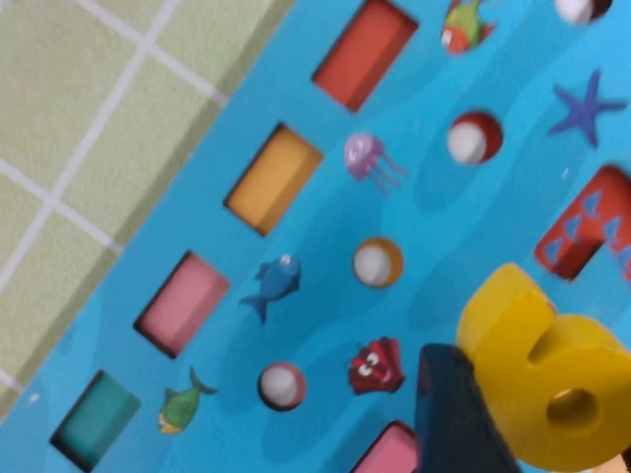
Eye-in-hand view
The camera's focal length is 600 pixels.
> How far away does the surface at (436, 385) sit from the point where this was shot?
Maybe 95 millimetres.
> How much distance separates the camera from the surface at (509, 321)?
Approximately 103 millimetres.
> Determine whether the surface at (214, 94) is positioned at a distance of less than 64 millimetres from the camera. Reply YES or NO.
NO
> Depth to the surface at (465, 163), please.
Approximately 140 millimetres.
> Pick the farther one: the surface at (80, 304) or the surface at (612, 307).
The surface at (80, 304) lies farther out.
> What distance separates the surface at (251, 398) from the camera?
About 148 millimetres from the camera.
